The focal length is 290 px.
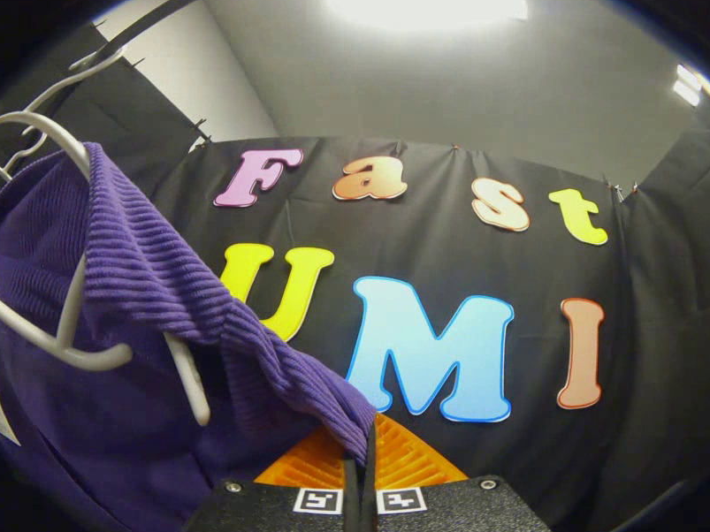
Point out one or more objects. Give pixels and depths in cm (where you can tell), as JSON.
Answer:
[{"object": "white hanger", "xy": [66, 312]}, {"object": "garment", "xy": [164, 285], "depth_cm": 9.5}]

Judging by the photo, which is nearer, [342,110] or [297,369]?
[297,369]

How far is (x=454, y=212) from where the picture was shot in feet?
2.533

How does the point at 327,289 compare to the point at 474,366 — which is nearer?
the point at 474,366

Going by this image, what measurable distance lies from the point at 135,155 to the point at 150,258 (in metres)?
1.243

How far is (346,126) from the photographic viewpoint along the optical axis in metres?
2.345

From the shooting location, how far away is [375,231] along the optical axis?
2.515 ft

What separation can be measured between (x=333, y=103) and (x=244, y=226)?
6.178 feet

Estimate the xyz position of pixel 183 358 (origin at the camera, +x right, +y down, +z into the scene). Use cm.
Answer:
(-7.3, 4.3, 9.9)

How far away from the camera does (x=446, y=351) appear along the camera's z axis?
0.528 metres

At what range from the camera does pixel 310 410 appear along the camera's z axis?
10.2 centimetres

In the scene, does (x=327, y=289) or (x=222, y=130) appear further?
(x=222, y=130)

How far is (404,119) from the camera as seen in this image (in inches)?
83.78

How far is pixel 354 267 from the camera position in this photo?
2.315 ft

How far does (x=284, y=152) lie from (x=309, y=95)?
1484 millimetres

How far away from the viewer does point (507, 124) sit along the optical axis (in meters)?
1.825

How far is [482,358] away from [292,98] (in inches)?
100.41

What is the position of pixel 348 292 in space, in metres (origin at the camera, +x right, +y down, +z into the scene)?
(-0.014, 0.071, 0.658)
